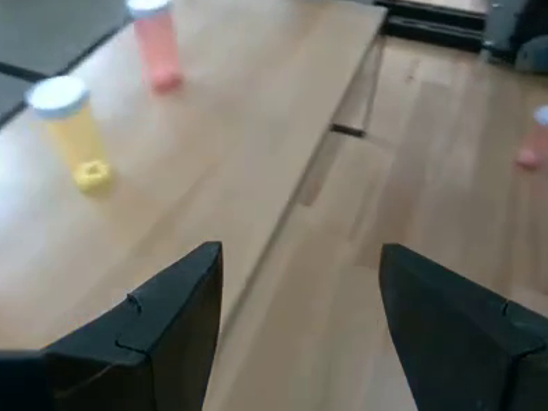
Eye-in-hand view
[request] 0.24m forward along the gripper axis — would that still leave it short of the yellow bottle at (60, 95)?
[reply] nope
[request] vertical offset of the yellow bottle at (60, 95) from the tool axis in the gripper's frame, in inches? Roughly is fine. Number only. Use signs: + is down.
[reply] -1
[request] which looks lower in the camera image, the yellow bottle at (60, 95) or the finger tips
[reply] the finger tips
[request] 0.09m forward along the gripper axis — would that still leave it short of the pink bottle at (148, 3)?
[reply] yep
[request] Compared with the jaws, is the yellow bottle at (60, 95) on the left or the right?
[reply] left
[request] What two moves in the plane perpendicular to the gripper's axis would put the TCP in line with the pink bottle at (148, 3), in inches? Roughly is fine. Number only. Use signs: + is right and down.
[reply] (-3, -3)
